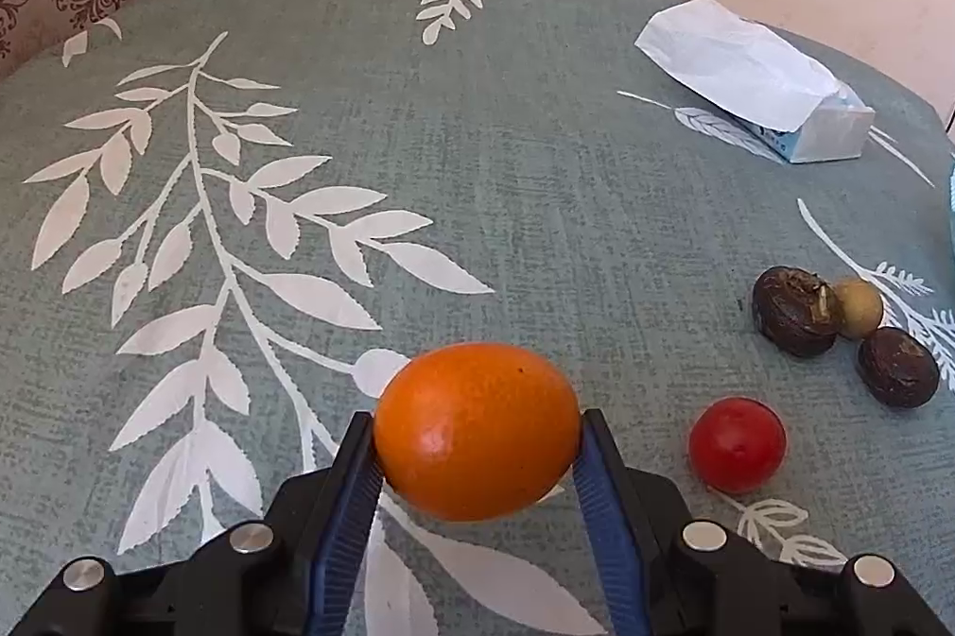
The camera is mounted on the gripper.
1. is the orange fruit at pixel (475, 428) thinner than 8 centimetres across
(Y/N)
Y
